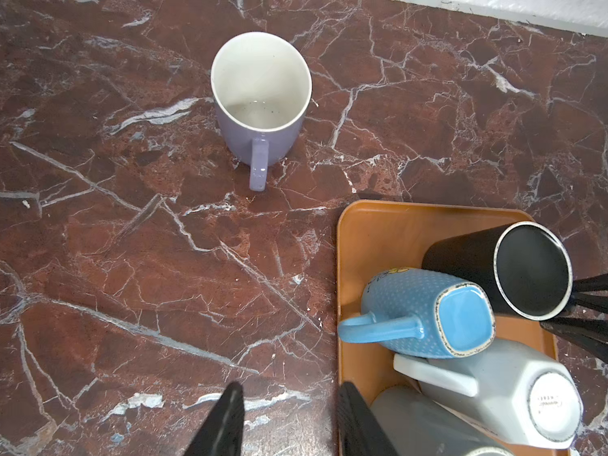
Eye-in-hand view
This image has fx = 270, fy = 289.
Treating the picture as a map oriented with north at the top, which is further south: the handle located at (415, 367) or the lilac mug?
the handle

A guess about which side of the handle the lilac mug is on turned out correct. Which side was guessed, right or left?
left

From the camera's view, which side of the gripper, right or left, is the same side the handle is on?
right

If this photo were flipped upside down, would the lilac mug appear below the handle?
yes

